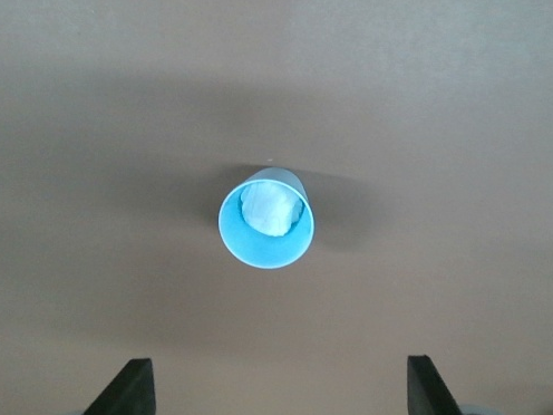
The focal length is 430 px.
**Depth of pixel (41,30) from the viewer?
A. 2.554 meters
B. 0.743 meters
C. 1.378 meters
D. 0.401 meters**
D.

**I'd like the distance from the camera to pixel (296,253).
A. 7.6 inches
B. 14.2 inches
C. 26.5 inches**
B.

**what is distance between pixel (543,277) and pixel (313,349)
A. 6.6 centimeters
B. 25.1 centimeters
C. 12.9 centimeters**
B.

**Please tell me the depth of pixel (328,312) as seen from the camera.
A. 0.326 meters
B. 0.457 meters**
B.

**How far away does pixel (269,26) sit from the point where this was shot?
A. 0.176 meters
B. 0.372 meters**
B.

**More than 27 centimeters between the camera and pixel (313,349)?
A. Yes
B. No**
A.

